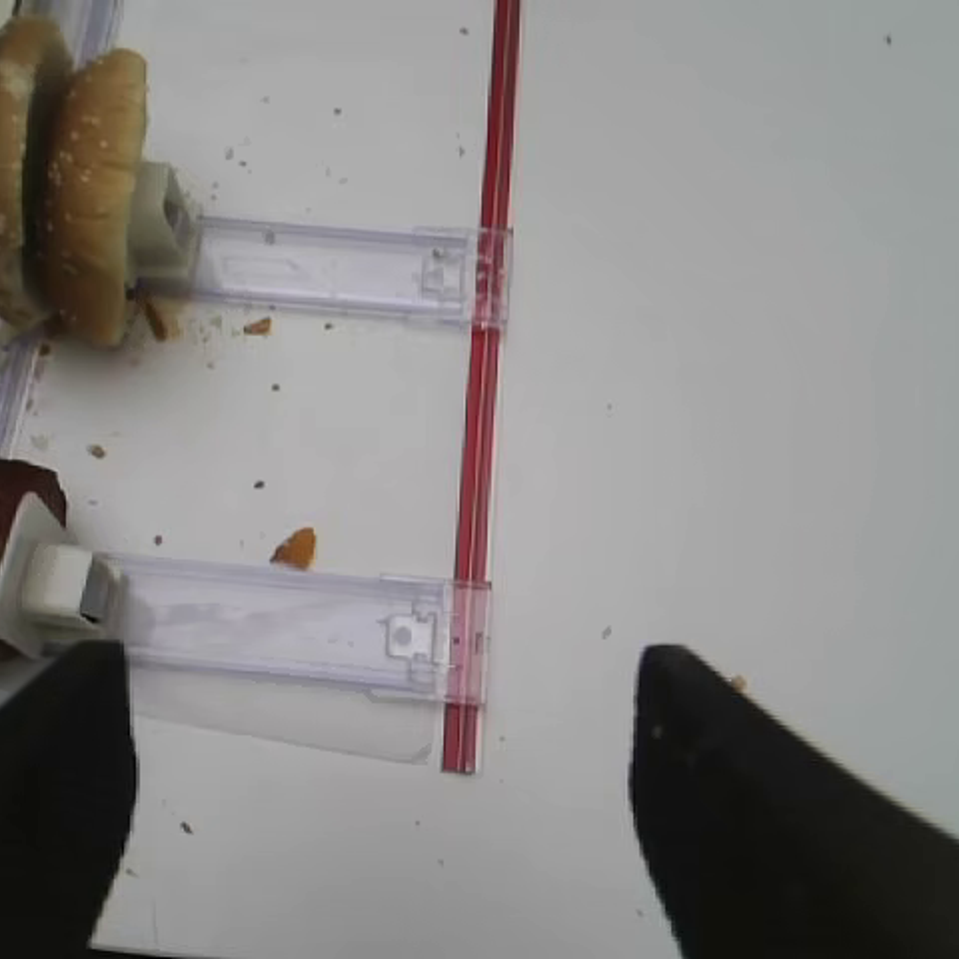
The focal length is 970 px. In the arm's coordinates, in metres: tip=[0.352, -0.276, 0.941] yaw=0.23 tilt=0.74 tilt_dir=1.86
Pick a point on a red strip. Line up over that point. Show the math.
Red strip: at (462, 720)
Where the gripper would land: (414, 776)
Offset right in the image: about 0.015 m
Offset up in the image: about 0.017 m
Image right, in the arm's axes = (cos(yaw), sin(yaw)) = (cos(0.23), sin(0.23)) = (0.974, 0.228)
Image up, in the arm's axes = (-sin(yaw), cos(yaw)) = (-0.228, 0.974)
Move = offset right * image right + offset up * image up = 0.015 * (0.974, 0.228) + 0.017 * (-0.228, 0.974) = (0.011, 0.020) m
New position = tip + move = (0.352, -0.276) + (0.011, 0.020) = (0.363, -0.256) m
Length of the move = sqrt(0.011^2 + 0.020^2) = 0.023 m
Lined up to begin with (within 0.02 m)? 0.023 >= 0.02, so no
